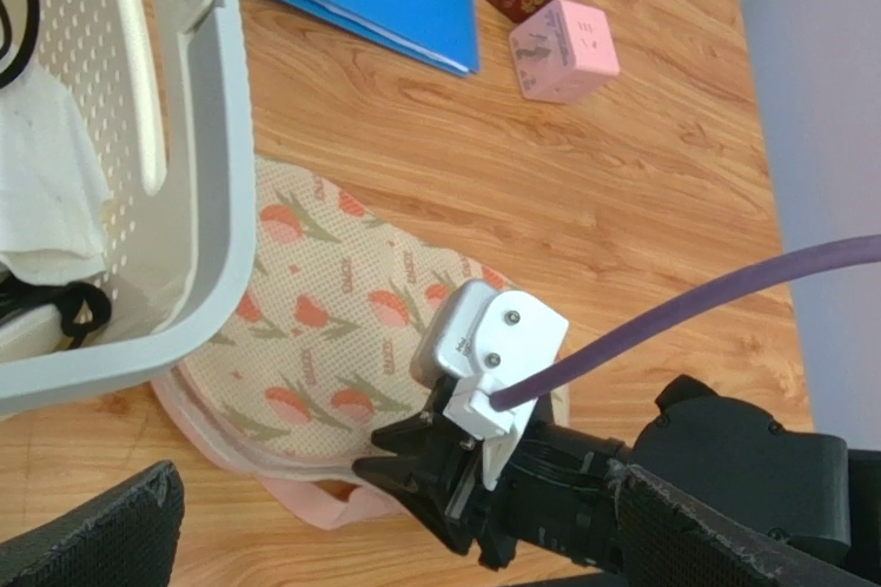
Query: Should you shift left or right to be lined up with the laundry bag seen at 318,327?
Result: left
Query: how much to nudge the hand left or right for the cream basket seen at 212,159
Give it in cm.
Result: 6.2 cm to the left
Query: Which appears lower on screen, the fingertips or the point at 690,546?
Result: the point at 690,546
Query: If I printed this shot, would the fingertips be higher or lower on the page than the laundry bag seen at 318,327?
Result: lower
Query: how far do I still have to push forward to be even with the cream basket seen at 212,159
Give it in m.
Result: ~0.131 m
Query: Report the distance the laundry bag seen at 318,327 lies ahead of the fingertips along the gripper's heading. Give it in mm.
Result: ~226 mm
